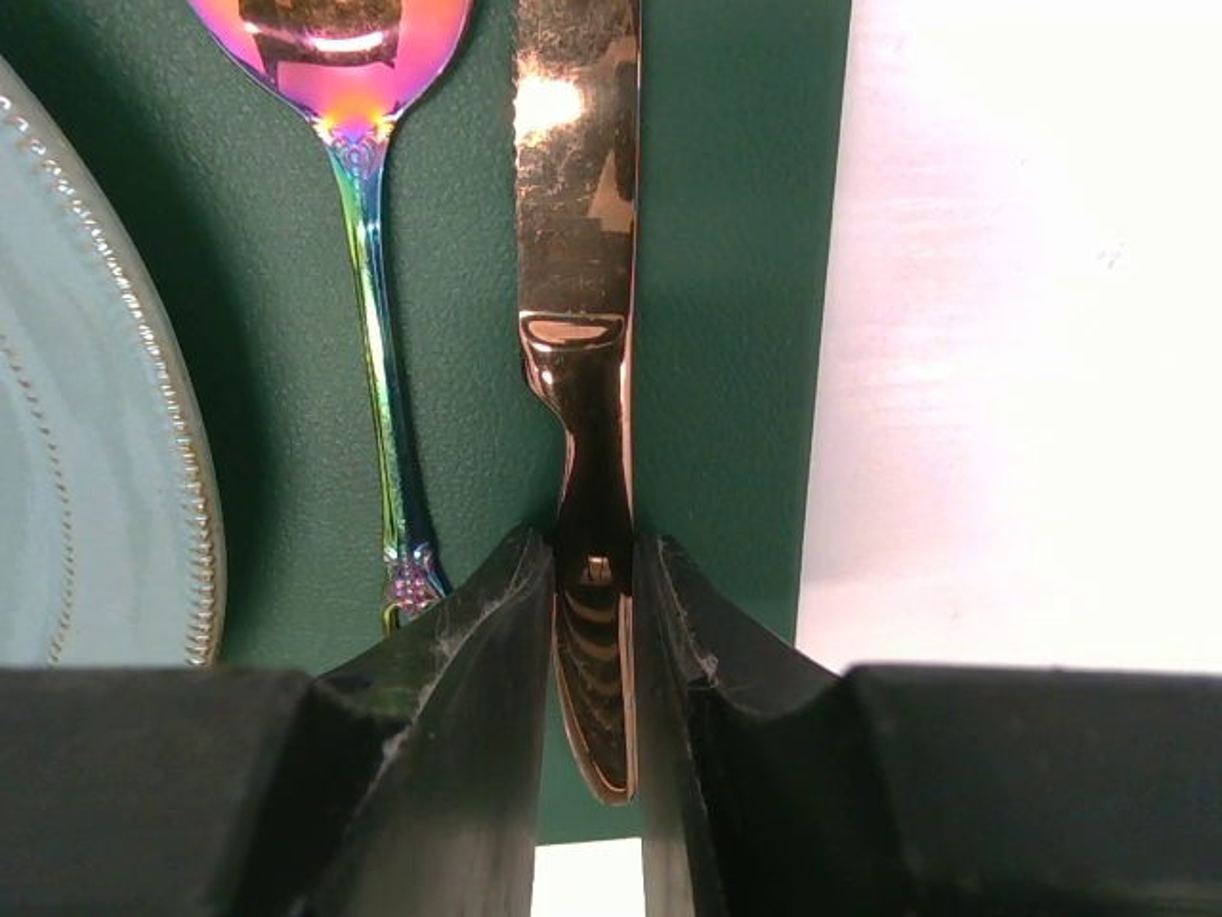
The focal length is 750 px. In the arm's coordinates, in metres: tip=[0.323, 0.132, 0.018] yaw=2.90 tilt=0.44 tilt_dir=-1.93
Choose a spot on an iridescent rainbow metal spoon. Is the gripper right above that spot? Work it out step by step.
Iridescent rainbow metal spoon: pixel (350, 62)
Going straight down, the gripper lands at: (593, 546)
Error right in the picture ≈ -0.034 m
Error up in the picture ≈ 0.085 m
Picture right, in the arm's axes = (cos(yaw), sin(yaw)) = (cos(2.90), sin(2.90)) = (-0.971, 0.239)
Picture up, in the arm's axes = (-sin(yaw), cos(yaw)) = (-0.239, -0.971)
Move = error right × picture right + error up × picture up = -0.034 × (-0.971, 0.239) + 0.085 × (-0.239, -0.971) = (0.013, -0.091) m
Target = tip + move = (0.323, 0.132) + (0.013, -0.091) = (0.336, 0.041) m
Distance to move = √(0.013² + (-0.091)²) = 0.092 m
Lined up (within 0.02 m)? 0.092 ≥ 0.02, so no
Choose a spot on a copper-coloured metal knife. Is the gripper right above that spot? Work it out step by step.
Copper-coloured metal knife: pixel (579, 46)
Going straight down, the gripper lands at: (593, 546)
Error right in the picture ≈ -0.002 m
Error up in the picture ≈ 0.087 m
Picture right, in the arm's axes = (cos(yaw), sin(yaw)) = (cos(2.90), sin(2.90)) = (-0.971, 0.239)
Picture up, in the arm's axes = (-sin(yaw), cos(yaw)) = (-0.239, -0.971)
Move = error right × picture right + error up × picture up = -0.002 × (-0.971, 0.239) + 0.087 × (-0.239, -0.971) = (-0.019, -0.085) m
Target = tip + move = (0.323, 0.132) + (-0.019, -0.085) = (0.304, 0.047) m
Distance to move = √((-0.019)² + (-0.085)²) = 0.087 m
Lined up (within 0.02 m)? 0.087 ≥ 0.02, so no
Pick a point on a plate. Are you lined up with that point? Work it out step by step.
Plate: pixel (111, 554)
Going straight down, the gripper lands at: (593, 546)
Error right in the picture ≈ -0.084 m
Error up in the picture ≈ 0.008 m
Picture right, in the arm's axes = (cos(yaw), sin(yaw)) = (cos(2.90), sin(2.90)) = (-0.971, 0.239)
Picture up, in the arm's axes = (-sin(yaw), cos(yaw)) = (-0.239, -0.971)
Move = error right × picture right + error up × picture up = -0.084 × (-0.971, 0.239) + 0.008 × (-0.239, -0.971) = (0.080, -0.028) m
Target = tip + move = (0.323, 0.132) + (0.080, -0.028) = (0.403, 0.104) m
Distance to move = √(0.080² + (-0.028)²) = 0.085 m
Lined up (within 0.02 m)? 0.085 ≥ 0.02, so no
